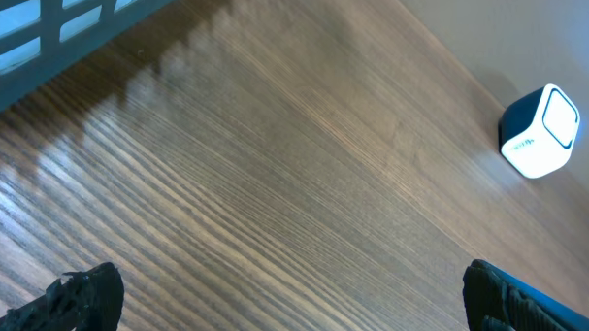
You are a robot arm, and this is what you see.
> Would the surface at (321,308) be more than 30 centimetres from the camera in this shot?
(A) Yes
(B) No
B
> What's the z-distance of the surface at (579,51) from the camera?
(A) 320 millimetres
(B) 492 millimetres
B
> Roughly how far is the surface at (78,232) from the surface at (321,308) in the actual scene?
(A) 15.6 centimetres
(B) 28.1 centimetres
A
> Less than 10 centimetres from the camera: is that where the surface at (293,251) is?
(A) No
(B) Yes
A
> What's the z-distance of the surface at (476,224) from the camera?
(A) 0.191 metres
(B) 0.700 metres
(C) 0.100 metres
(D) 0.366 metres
D
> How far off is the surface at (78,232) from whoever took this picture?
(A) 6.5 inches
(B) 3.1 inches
A
